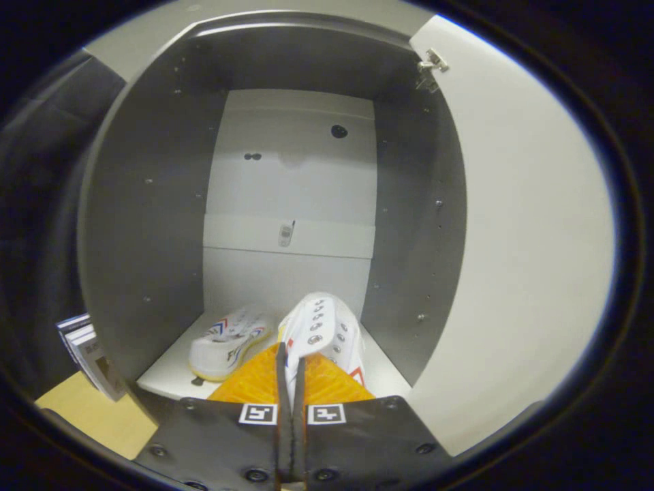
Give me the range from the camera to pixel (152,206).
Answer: 214 mm.
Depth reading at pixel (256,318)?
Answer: 341 mm.
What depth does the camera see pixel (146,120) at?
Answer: 153 mm.
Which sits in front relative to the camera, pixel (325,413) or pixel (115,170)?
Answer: Pixel (325,413).
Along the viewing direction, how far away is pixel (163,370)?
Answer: 178 mm.
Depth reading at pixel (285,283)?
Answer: 436 mm.
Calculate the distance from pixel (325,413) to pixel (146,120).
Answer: 331 mm.
